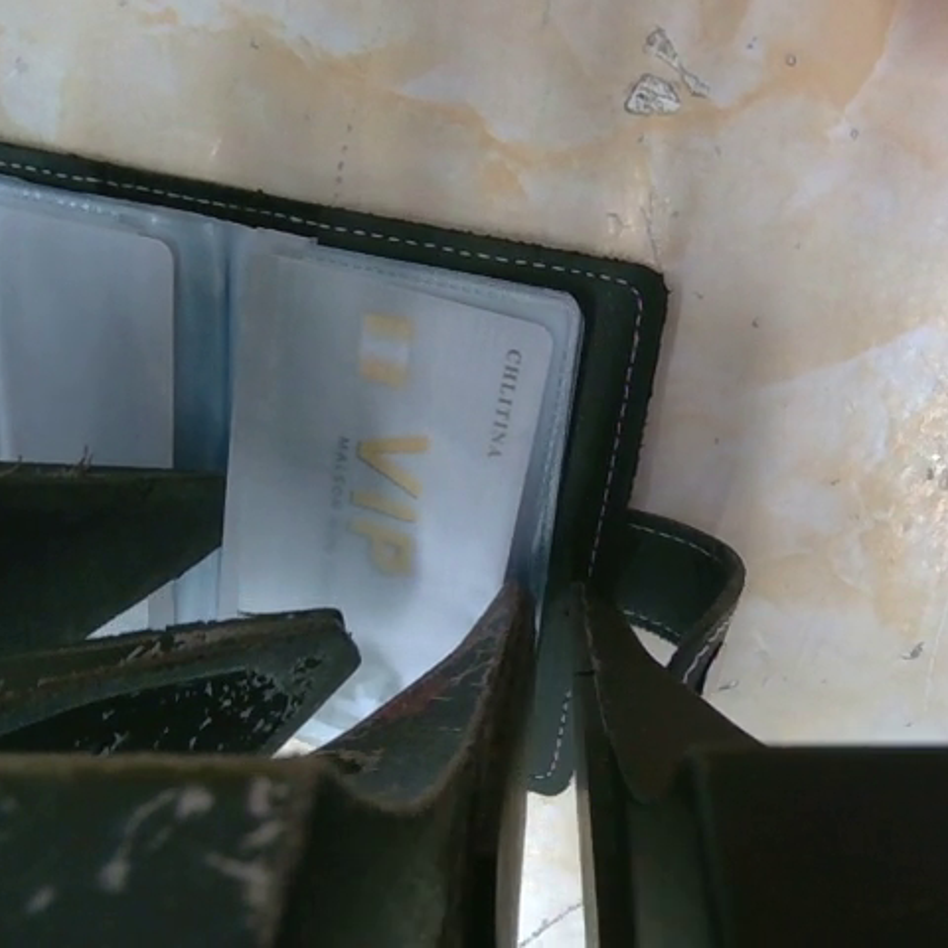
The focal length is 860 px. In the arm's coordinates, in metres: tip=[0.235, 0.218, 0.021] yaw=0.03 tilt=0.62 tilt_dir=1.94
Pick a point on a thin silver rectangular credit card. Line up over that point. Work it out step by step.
Thin silver rectangular credit card: at (388, 374)
Spot straight below the gripper: (556, 594)
Gap right in the picture ≈ -0.028 m
Gap up in the picture ≈ 0.039 m
Picture right, in the arm's axes = (cos(yaw), sin(yaw)) = (cos(0.03), sin(0.03)) = (1.000, 0.030)
Picture up, in the arm's axes = (-sin(yaw), cos(yaw)) = (-0.030, 1.000)
Move = gap right · picture right + gap up · picture up = -0.028 · (1.000, 0.030) + 0.039 · (-0.030, 1.000) = (-0.029, 0.038) m
Target = tip + move = (0.235, 0.218) + (-0.029, 0.038) = (0.206, 0.256) m
Length of the move = √((-0.029)² + 0.038²) = 0.048 m
Already lined up (within 0.02 m)? 0.048 ≥ 0.02, so no
